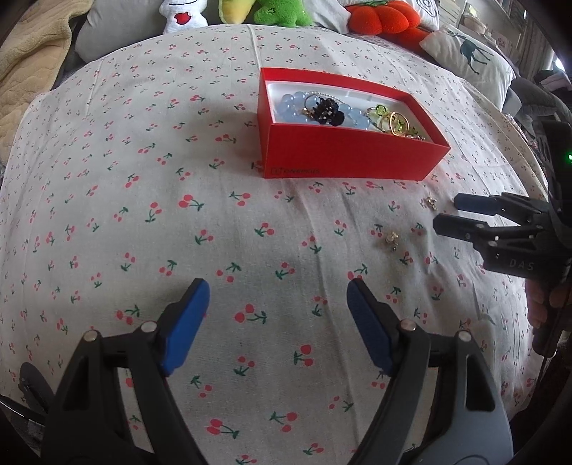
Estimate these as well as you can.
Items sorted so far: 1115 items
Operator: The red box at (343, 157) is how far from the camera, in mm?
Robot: Measured from the camera, the red box at (343, 157) is 161 mm away.
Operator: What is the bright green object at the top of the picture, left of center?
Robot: It is a green plush toy.
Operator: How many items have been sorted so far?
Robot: So far, 1115 items have been sorted.
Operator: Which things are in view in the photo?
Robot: A red box containing beaded jewelry, small earrings, a cherry-print sheet, plush toys, cushions, black grippers with blue fingertips, and part of a person's hand are in view.
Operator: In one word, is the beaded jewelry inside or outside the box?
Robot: Inside
